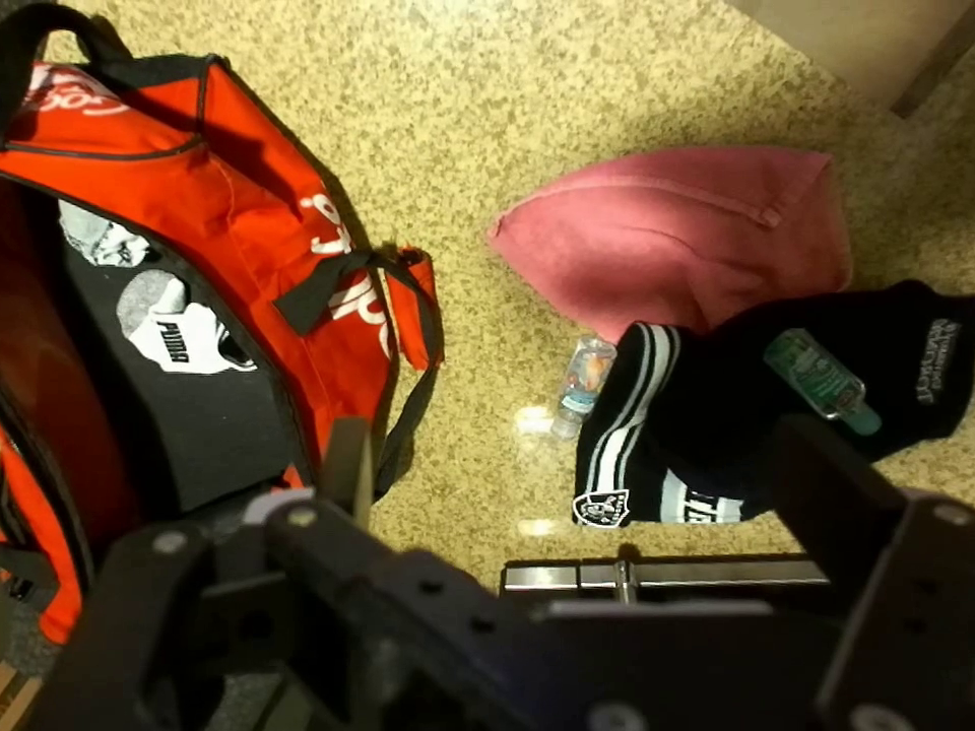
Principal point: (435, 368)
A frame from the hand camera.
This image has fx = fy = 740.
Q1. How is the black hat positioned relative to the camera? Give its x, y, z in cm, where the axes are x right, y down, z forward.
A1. (24.3, 3.4, 62.2)

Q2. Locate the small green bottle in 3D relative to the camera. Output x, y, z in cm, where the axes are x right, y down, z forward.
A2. (30.2, 0.4, 58.8)

